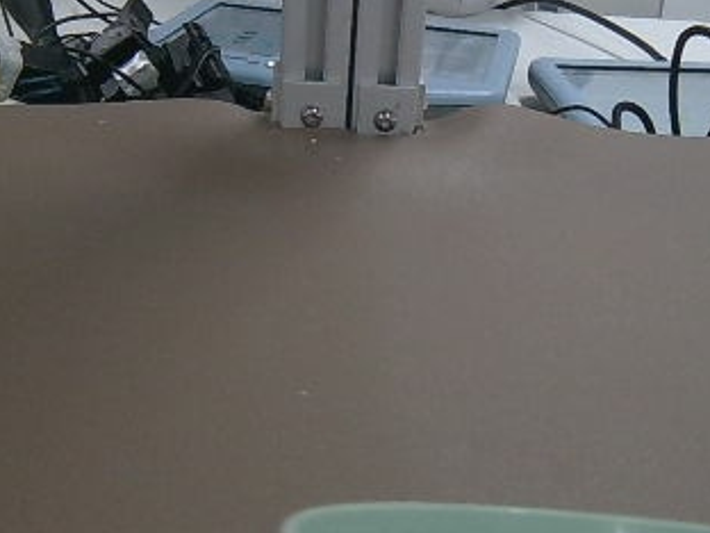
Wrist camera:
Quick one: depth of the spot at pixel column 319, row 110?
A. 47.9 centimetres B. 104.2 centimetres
A
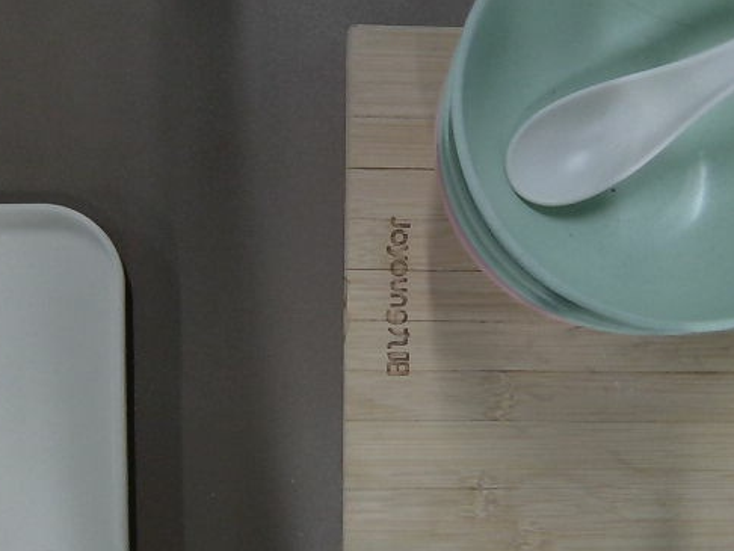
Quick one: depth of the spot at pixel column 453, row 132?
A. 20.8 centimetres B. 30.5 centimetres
A
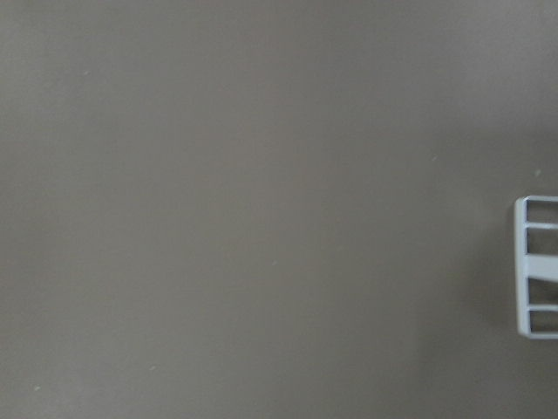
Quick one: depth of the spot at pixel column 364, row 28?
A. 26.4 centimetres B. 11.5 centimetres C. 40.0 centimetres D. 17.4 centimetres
C
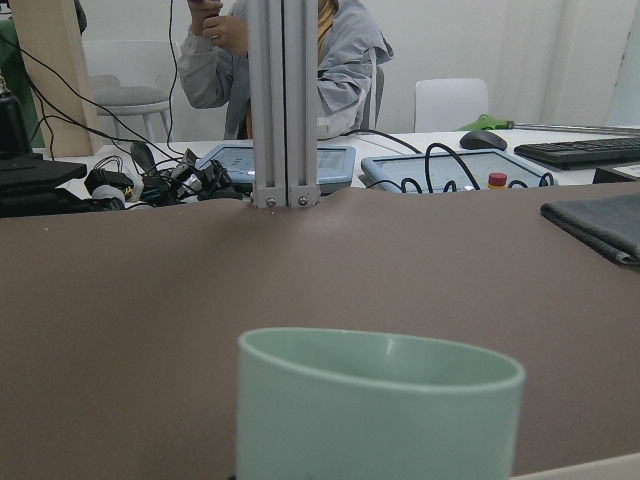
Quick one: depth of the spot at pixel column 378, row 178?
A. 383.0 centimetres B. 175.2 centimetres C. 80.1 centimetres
C
